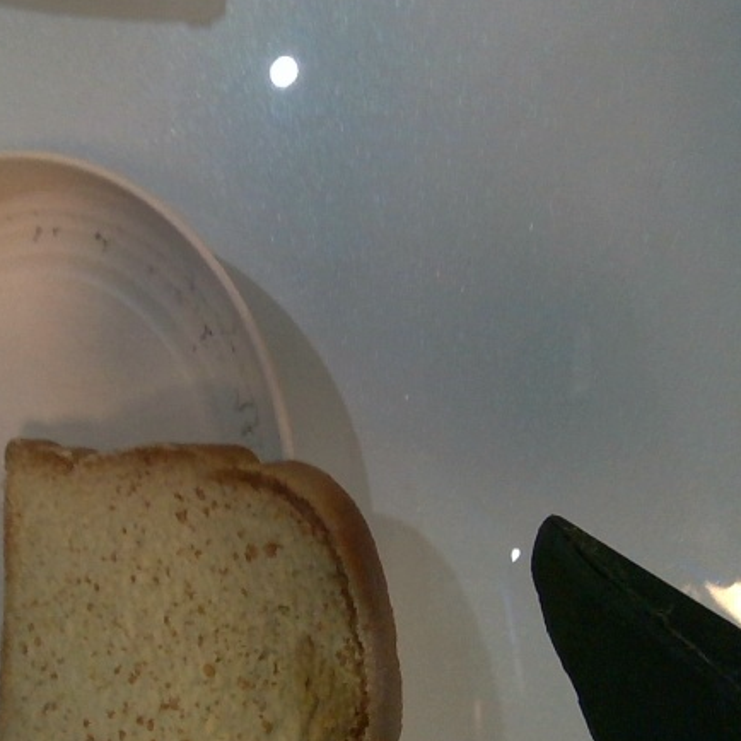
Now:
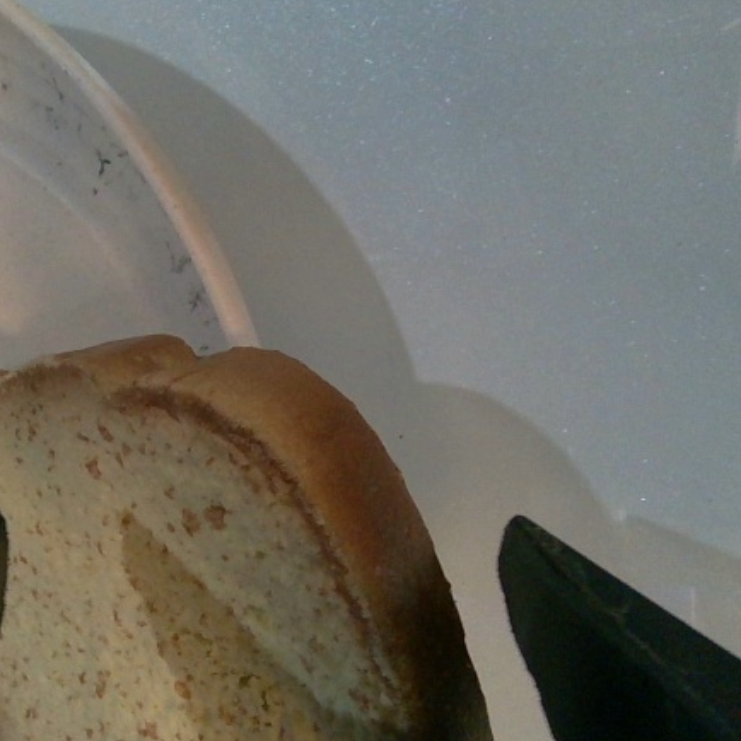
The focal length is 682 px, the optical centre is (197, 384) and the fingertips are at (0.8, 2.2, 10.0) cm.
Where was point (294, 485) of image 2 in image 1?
[327, 532]
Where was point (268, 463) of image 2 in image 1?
[315, 519]
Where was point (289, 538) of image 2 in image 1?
[318, 562]
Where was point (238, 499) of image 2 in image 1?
[290, 539]
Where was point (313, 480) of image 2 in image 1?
[338, 532]
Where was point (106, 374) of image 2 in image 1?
[212, 459]
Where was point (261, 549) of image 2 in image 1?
[297, 568]
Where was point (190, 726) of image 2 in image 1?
[209, 695]
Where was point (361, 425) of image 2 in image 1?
[359, 514]
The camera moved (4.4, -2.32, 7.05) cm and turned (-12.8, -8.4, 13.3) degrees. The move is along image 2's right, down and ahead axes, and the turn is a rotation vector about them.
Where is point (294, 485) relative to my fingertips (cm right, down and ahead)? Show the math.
Same point in image 1: (327, 532)
Lens distortion: small
With the camera's turn undone = (327, 532) rotated by (12.8, 8.4, -13.3) degrees = (444, 335)
Parallax in x = 444 - 294 = 150 px
Pixels from centre = 444 - 197 = 247 px
Depth = (focal length × move right - pixels from centre × move ahead) / parallax = (682 × 4.4 - 247 × 7.05) / 150 = (3000.8 - 1741.35) / 150 = 1259.45 / 150 = 8.4 cm
Right of the camera = (x - centre x) × depth / focal length = (294 - 197) × 8.4 / 682 = 1.2 cm
Down from the camera = (y - centre y) × depth / focal length = (485 - 384) × 8.4 / 682 = 1.2 cm
From the fingertips = (right, down, depth) - fingertips = (1.2, 1.2, 8.4) - (0.8, 2.2, 10.0) = (0.4, -1.0, -1.6) cm
Between the fingers? maybe
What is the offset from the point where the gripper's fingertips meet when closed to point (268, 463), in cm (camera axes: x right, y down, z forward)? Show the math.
Same point in image 1: (315, 519)
Lens distortion: small
With the camera's turn undone = (315, 519) rotated by (12.8, 8.4, -13.3) degrees = (430, 325)
Parallax in x = 430 - 268 = 162 px
Pixels from centre = 430 - 197 = 233 px
Depth = (focal length × move right - pixels from centre × move ahead) / parallax = (682 × 4.4 - 233 × 7.05) / 162 = (3000.8 - 1642.65) / 162 = 1358.15 / 162 = 8.4 cm
Right of the camera = (x - centre x) × depth / focal length = (268 - 197) × 8.4 / 682 = 0.9 cm
Down from the camera = (y - centre y) × depth / focal length = (463 - 384) × 8.4 / 682 = 1.0 cm
From the fingertips = (right, down, depth) - fingertips = (0.9, 1.0, 8.4) - (0.8, 2.2, 10.0) = (0.1, -1.2, -1.6) cm
Between the fingers? no
